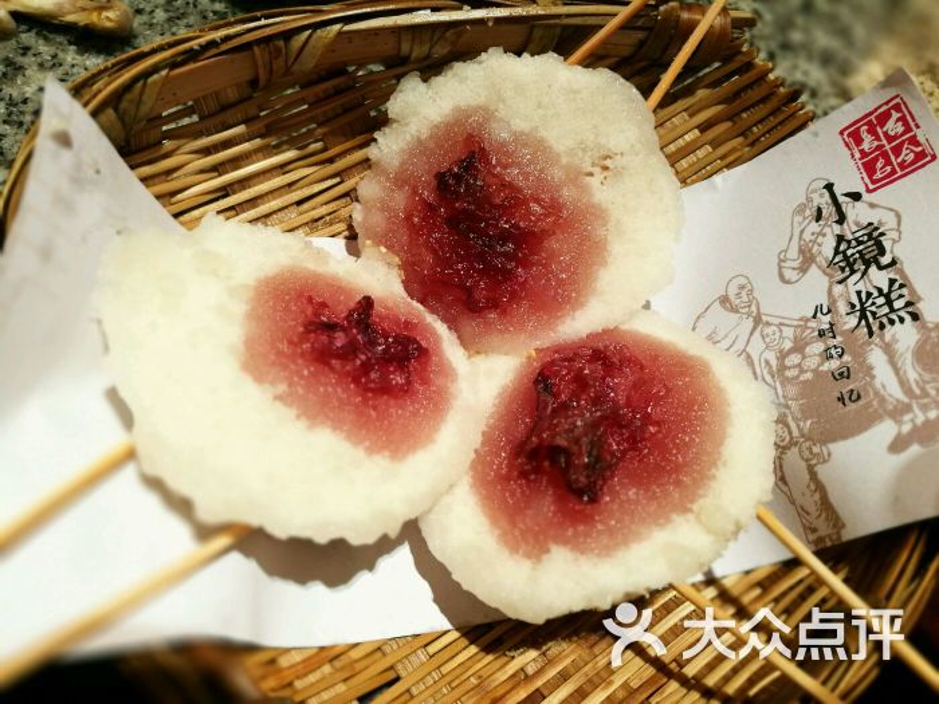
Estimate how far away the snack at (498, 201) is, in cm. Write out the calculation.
Edges: (353, 217), (682, 217)
Actual size ≈ 8.0 cm
Apparent size = 682 - 353 = 329 px
Focal length ≈ 730 px
Depth = focal length × actual size / apparent size = 730 × 8.0 / 329 = 17.8 cm
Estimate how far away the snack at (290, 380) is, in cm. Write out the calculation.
Edges: (108, 373), (482, 373)
Actual size ≈ 7.8 cm
Apparent size = 482 - 108 = 374 px
Depth = focal length × actual size / apparent size = 730 × 7.8 / 374 = 15.2 cm
